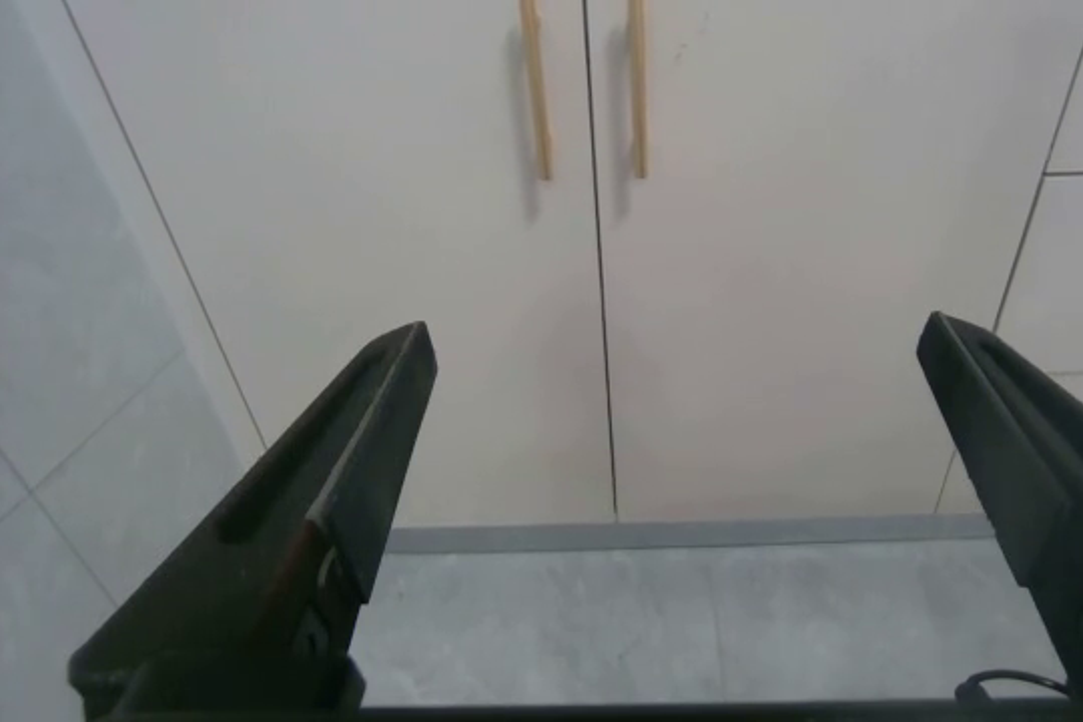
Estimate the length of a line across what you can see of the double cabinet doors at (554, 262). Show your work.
True size ≈ 79.0 cm
Edge pixels: (185, 262), (1011, 262)
Apparent size = 1011 − 185 = 826 px
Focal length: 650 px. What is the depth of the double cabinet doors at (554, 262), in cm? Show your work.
Depth = focal length × true size ÷ apparent size = 650 × 79.0 ÷ 826 = 62.2 cm
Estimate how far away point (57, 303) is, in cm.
51.4
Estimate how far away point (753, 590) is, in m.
0.88
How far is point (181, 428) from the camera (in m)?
0.65
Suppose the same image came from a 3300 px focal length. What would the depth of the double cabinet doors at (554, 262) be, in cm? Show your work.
Depth = focal length × true size ÷ apparent size = 3300 × 79.0 ÷ 826 = 315.6 cm
